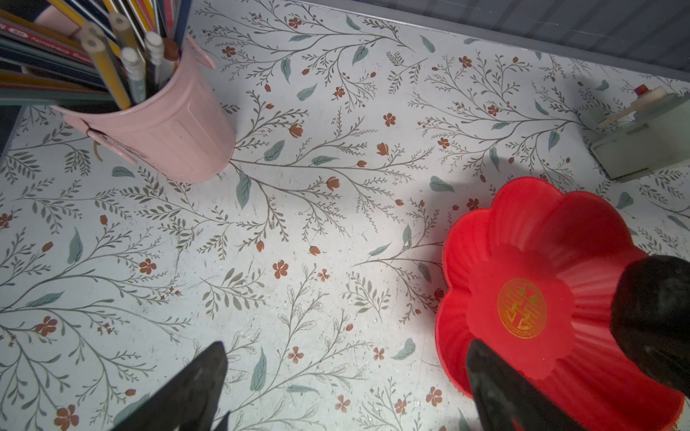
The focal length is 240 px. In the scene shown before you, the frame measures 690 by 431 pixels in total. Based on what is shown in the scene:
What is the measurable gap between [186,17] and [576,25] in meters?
0.521

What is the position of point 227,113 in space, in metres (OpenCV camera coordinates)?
(-0.137, -0.111, 0.281)

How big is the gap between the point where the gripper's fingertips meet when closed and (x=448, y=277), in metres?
0.155

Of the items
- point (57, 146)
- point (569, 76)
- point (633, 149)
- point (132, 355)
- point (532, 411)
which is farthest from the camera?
point (569, 76)

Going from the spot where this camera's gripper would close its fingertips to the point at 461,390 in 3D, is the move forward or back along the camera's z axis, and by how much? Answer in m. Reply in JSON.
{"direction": "forward", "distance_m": 0.107}

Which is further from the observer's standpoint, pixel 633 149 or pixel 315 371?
pixel 633 149

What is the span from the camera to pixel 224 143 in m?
0.249

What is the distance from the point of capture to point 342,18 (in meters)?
0.329

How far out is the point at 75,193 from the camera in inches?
9.61

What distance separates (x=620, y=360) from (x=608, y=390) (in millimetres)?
33

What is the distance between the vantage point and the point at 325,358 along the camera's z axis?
0.240 meters

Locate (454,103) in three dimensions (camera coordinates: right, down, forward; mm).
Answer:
(145, -139, 321)

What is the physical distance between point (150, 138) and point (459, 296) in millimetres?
301

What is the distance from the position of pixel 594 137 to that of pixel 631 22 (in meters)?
0.177

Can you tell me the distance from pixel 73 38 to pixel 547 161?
1.597 feet

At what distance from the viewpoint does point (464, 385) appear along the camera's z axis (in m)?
0.205

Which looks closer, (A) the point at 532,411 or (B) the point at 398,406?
(A) the point at 532,411

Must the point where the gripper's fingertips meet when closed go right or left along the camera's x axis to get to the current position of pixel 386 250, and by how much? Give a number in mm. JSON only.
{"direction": "right", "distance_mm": 47}

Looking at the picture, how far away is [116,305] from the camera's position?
0.229 m

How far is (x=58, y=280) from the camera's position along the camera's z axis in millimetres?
227

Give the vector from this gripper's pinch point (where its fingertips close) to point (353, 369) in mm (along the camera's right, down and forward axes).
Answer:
(9, 92, 147)

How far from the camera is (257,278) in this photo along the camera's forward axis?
0.248 m

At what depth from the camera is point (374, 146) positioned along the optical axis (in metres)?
0.295

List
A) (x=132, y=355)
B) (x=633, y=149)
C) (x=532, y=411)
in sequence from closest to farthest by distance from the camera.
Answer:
(x=532, y=411) < (x=132, y=355) < (x=633, y=149)

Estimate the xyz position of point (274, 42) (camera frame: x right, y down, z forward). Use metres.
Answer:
(-0.090, -0.205, 0.308)

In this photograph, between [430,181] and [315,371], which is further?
[430,181]

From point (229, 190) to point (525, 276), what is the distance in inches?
13.67
